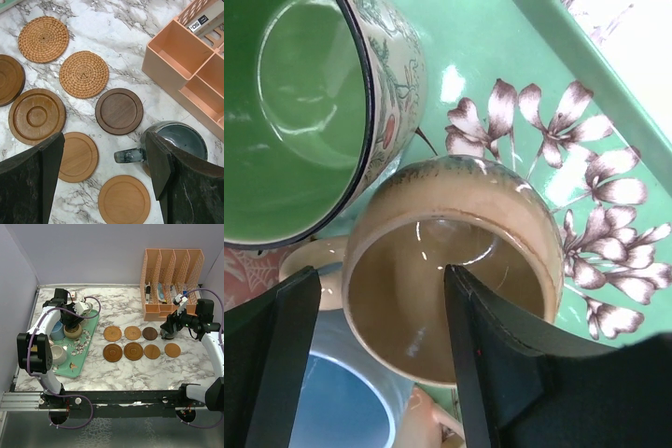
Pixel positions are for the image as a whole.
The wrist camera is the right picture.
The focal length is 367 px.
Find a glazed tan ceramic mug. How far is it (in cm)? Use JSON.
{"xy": [489, 214], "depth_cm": 12.8}
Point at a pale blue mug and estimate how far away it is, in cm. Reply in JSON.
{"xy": [341, 402], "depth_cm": 24.6}
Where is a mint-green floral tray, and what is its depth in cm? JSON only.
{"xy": [470, 47], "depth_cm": 18.7}
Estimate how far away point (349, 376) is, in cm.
26.9
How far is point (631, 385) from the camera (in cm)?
3.8
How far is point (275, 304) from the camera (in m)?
0.100
